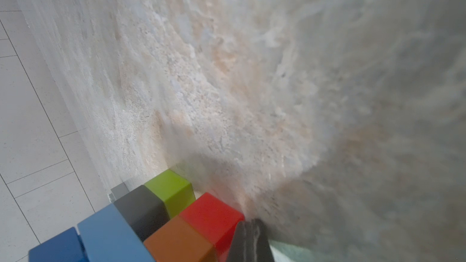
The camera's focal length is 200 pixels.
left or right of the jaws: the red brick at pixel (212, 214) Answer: left
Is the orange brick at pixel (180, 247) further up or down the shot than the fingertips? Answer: down
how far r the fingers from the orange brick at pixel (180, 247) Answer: 1.2 in
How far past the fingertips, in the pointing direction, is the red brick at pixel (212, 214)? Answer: 0.3 in
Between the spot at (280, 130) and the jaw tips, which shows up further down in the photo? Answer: the jaw tips
